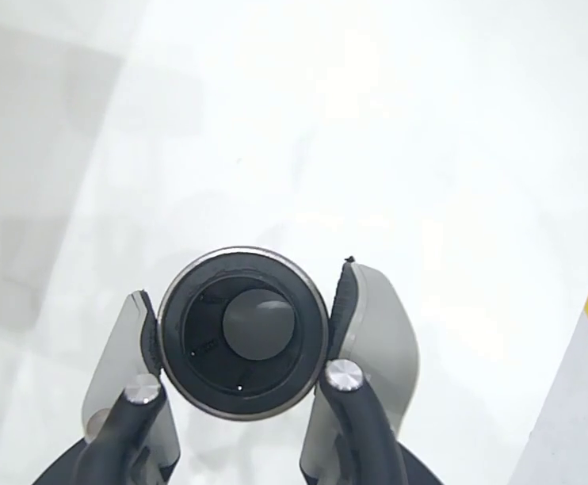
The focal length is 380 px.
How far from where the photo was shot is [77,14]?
19.7cm

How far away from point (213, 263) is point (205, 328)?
20mm

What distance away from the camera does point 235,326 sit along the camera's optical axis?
11.2 centimetres

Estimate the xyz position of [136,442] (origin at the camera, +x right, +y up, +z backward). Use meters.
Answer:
(-0.032, -0.040, -0.068)

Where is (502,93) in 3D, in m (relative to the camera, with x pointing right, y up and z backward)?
(0.093, 0.067, -0.184)

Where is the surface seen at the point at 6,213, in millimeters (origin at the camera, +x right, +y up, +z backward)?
(-152, 16, -184)

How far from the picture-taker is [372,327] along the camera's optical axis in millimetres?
94

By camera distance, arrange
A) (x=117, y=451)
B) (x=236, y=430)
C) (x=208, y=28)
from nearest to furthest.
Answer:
(x=117, y=451)
(x=236, y=430)
(x=208, y=28)

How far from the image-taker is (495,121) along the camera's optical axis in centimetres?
18.3

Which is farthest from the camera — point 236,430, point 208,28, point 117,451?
point 208,28

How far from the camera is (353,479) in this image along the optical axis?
6.4cm

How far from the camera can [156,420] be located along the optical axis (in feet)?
0.249

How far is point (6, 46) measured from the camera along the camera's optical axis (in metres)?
0.196

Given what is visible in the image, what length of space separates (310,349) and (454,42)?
0.164 meters

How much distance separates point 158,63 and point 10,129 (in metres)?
0.087

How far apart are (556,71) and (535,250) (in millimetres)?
82

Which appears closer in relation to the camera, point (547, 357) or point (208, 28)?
point (547, 357)

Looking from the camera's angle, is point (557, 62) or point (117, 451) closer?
point (117, 451)

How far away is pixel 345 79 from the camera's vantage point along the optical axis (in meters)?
0.187

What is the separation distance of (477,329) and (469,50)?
127 millimetres

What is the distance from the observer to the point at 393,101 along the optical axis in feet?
0.608

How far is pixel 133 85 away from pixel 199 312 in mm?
139

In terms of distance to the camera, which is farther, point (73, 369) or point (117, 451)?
point (73, 369)
